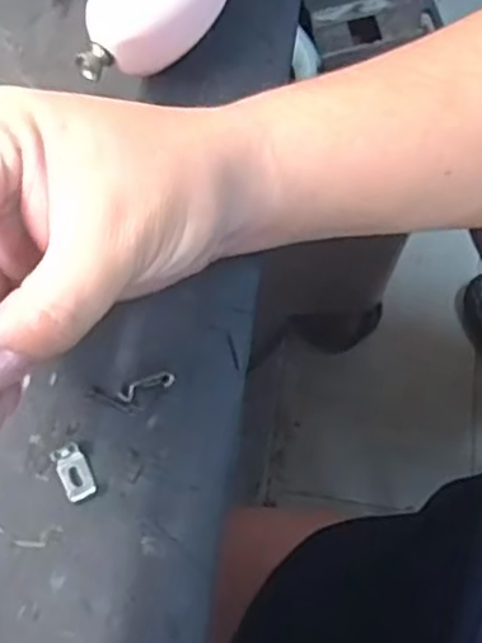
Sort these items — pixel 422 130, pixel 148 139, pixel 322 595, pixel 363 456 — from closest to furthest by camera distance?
pixel 148 139 < pixel 422 130 < pixel 322 595 < pixel 363 456

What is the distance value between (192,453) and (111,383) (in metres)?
0.043

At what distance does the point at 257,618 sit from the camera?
55.5 centimetres

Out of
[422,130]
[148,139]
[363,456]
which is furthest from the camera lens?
[363,456]

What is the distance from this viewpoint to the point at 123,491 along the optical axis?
29.7 centimetres

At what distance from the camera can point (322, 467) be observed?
1.058 m

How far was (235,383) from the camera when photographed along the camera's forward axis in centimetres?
31.2

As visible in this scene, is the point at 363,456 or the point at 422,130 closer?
the point at 422,130

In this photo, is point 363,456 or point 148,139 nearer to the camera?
point 148,139

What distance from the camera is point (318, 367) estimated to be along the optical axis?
3.615 feet

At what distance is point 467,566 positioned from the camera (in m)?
0.540

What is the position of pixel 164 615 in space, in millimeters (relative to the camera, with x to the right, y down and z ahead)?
(-27, 102, 282)

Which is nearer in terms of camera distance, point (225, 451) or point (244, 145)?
point (244, 145)

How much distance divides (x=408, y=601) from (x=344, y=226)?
0.324 metres

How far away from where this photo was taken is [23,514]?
0.969 ft

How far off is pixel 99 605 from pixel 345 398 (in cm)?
82.8

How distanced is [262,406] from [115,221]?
2.832ft

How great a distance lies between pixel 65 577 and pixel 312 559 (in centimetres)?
30.8

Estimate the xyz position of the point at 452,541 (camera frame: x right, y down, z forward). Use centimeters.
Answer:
(14.5, 14.9, 54.8)

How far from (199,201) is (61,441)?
0.374 feet

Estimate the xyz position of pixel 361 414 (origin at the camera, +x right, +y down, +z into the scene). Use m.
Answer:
(0.166, 0.125, 1.080)

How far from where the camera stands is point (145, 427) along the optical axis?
30.6 cm

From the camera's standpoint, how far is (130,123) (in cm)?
25.3
